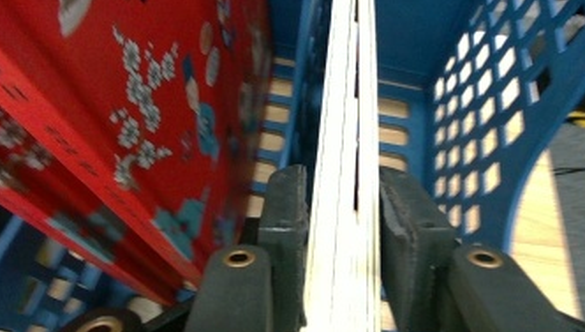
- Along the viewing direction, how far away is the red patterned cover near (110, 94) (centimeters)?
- I'd say 8.2 cm.
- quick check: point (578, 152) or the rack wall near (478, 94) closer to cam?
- Should be the rack wall near (478, 94).
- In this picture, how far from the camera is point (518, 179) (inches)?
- Estimated at 5.1 in.
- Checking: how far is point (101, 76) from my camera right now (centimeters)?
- The depth is 7.8 cm.
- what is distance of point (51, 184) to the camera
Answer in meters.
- Its depth is about 0.103 m.
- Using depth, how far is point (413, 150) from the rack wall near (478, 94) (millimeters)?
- The distance is about 72 mm.
